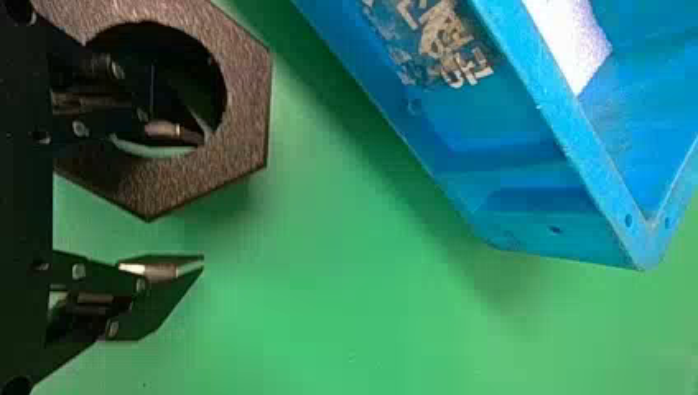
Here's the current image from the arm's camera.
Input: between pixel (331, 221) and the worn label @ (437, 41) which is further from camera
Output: My answer is pixel (331, 221).
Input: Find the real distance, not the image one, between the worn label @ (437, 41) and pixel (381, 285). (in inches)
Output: The distance is about 5.6 in.
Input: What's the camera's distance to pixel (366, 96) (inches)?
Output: Approximately 8.6 in.
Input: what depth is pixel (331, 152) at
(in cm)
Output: It's 21.1 cm away.
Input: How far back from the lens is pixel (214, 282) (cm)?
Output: Looks like 18.5 cm.
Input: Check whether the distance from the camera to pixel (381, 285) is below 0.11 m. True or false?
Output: false
